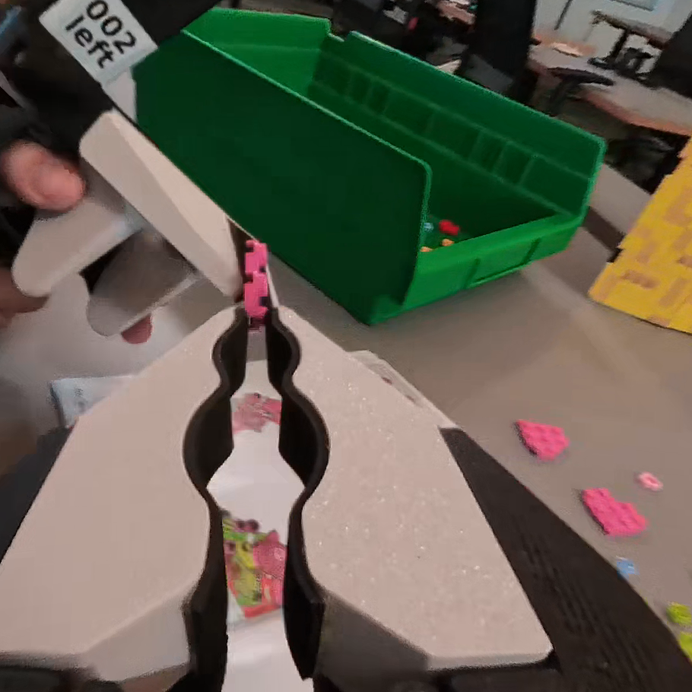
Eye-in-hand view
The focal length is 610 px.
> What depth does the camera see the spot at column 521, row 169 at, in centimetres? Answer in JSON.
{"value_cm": 48.6}
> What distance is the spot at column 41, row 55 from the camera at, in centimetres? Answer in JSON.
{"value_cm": 16.9}
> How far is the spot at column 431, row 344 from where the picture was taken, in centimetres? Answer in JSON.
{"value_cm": 37.5}
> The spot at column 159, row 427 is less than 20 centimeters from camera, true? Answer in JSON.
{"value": true}
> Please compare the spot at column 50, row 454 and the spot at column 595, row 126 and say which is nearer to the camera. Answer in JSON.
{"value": "spot at column 50, row 454"}
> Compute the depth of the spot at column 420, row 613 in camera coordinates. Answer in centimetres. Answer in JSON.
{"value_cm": 6.9}
